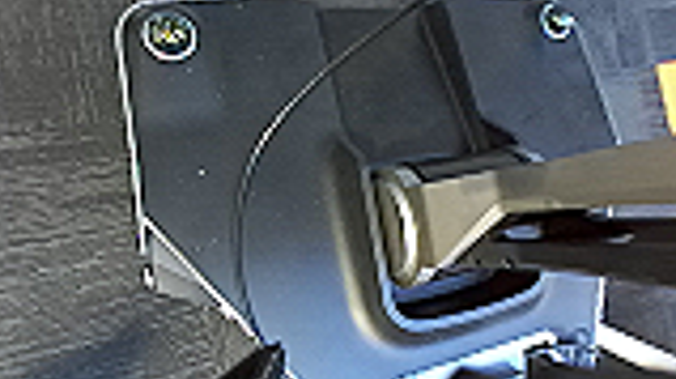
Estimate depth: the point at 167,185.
The point at 167,185 lies at roughly 38.4 cm from the camera.

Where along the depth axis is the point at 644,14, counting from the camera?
Judging by eye, the point at 644,14 is 108.5 cm from the camera.

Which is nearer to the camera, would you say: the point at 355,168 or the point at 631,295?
Comparing the point at 355,168 with the point at 631,295, the nearer to the camera is the point at 355,168.

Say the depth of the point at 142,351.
Seen from the camera, the point at 142,351 lies at a depth of 61.2 cm.

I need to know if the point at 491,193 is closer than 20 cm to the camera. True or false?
false

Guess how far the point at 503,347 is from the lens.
The range from the camera to the point at 503,347 is 43.5 cm.

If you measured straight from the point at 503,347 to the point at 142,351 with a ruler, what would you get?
The vector from the point at 503,347 to the point at 142,351 has a length of 55.0 cm.

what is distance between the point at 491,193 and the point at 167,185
The actual distance between the point at 491,193 and the point at 167,185 is close to 30.3 cm.

